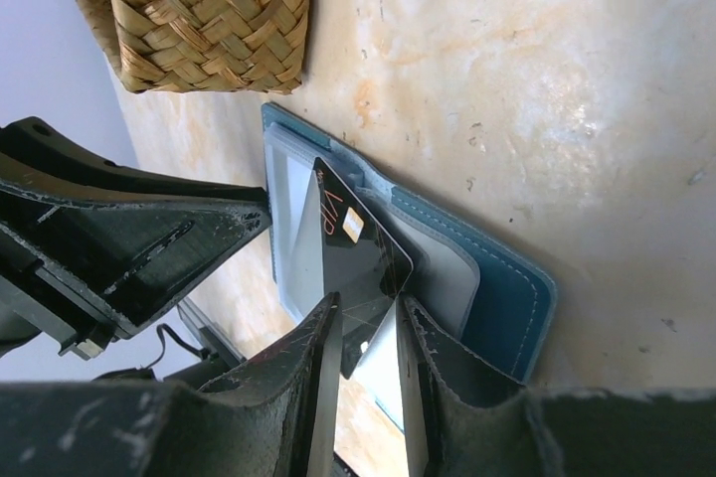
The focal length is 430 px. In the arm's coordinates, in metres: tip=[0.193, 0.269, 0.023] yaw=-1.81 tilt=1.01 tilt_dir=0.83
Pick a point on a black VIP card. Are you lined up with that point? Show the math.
Black VIP card: pixel (368, 267)
Spot straight below the gripper: (371, 300)
Error right in the picture ≈ -0.003 m
Error up in the picture ≈ 0.012 m
Picture right, in the arm's axes = (cos(yaw), sin(yaw)) = (cos(-1.81), sin(-1.81)) = (-0.237, -0.972)
Picture up, in the arm's axes = (-sin(yaw), cos(yaw)) = (0.972, -0.237)
Move = error right × picture right + error up × picture up = -0.003 × (-0.237, -0.972) + 0.012 × (0.972, -0.237) = (0.012, 0.000) m
Goal = tip + move = (0.193, 0.269) + (0.012, 0.000) = (0.205, 0.269) m
Length of the move = √(0.012² + 0.000²) = 0.012 m
Lined up (within 0.02 m)? 0.012 < 0.02, so yes
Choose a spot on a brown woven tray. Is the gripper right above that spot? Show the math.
Brown woven tray: pixel (181, 45)
Spot straight below the gripper: (371, 300)
Error right in the picture ≈ -0.044 m
Error up in the picture ≈ 0.080 m
Picture right, in the arm's axes = (cos(yaw), sin(yaw)) = (cos(-1.81), sin(-1.81)) = (-0.237, -0.972)
Picture up, in the arm's axes = (-sin(yaw), cos(yaw)) = (0.972, -0.237)
Move = error right × picture right + error up × picture up = -0.044 × (-0.237, -0.972) + 0.080 × (0.972, -0.237) = (0.088, 0.024) m
Goal = tip + move = (0.193, 0.269) + (0.088, 0.024) = (0.281, 0.293) m
Length of the move = √(0.088² + 0.024²) = 0.091 m
Lined up (within 0.02 m)? 0.091 ≥ 0.02, so no
